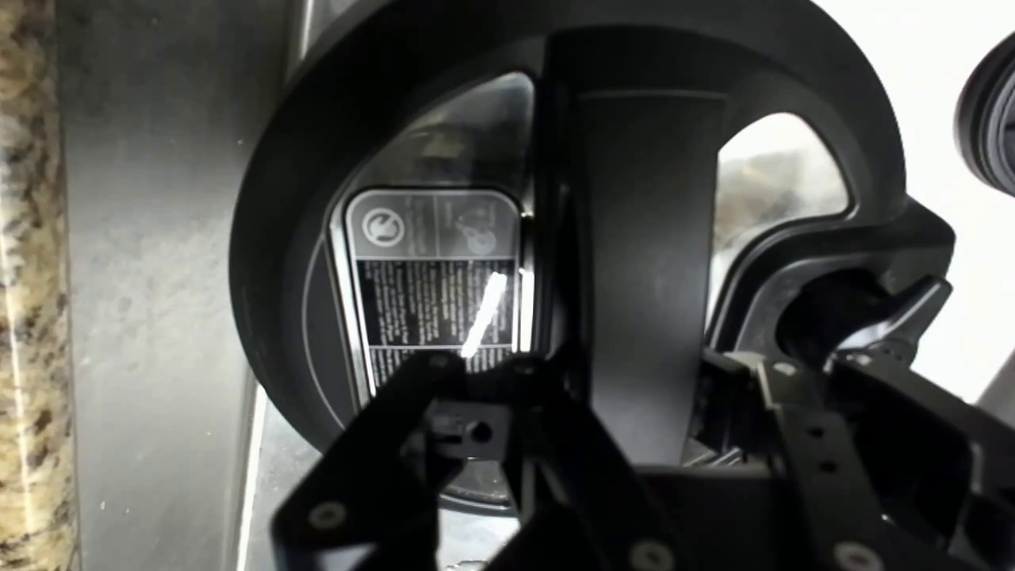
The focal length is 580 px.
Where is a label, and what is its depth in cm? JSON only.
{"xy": [431, 239], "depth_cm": 15.5}
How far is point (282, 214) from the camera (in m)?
0.15
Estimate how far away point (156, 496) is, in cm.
26.6
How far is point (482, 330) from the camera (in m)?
0.17
